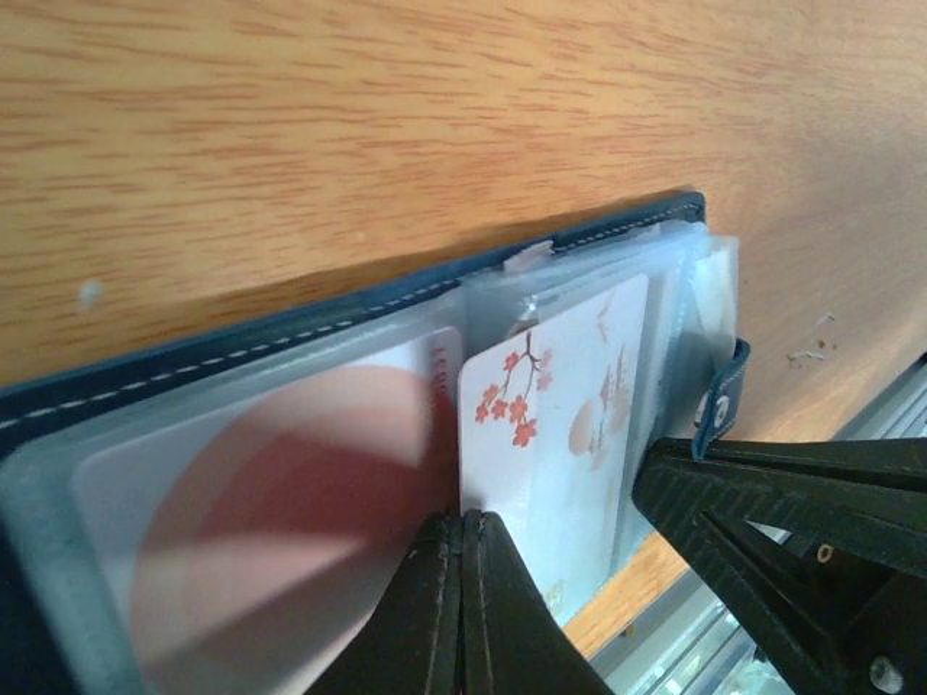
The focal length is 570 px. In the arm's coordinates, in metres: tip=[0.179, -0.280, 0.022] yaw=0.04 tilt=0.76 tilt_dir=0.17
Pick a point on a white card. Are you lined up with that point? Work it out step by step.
White card: at (558, 420)
Going straight down, the gripper lands at: (429, 519)
Error right in the picture ≈ 0.026 m
Error up in the picture ≈ 0.012 m
Picture right, in the arm's axes = (cos(yaw), sin(yaw)) = (cos(0.04), sin(0.04)) = (0.999, 0.040)
Picture up, in the arm's axes = (-sin(yaw), cos(yaw)) = (-0.040, 0.999)
Move = error right · picture right + error up · picture up = 0.026 · (0.999, 0.040) + 0.012 · (-0.040, 0.999) = (0.025, 0.013) m
New position = tip + move = (0.179, -0.280) + (0.025, 0.013) = (0.204, -0.267) m
Length of the move = √(0.025² + 0.013²) = 0.028 m
Lined up (within 0.02 m)? 0.028 ≥ 0.02, so no
